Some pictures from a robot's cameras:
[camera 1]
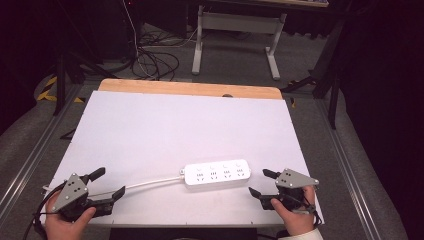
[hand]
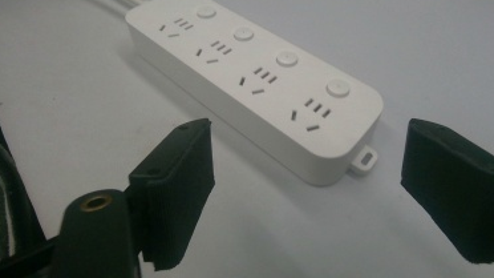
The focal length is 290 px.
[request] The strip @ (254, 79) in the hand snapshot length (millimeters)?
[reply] I make the strip @ (254, 79) in the hand snapshot about 208 mm.
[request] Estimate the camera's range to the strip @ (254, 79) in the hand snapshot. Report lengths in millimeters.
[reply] Estimated at 184 mm.
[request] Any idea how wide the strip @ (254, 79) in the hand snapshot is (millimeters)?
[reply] About 73 mm, judging by the image.
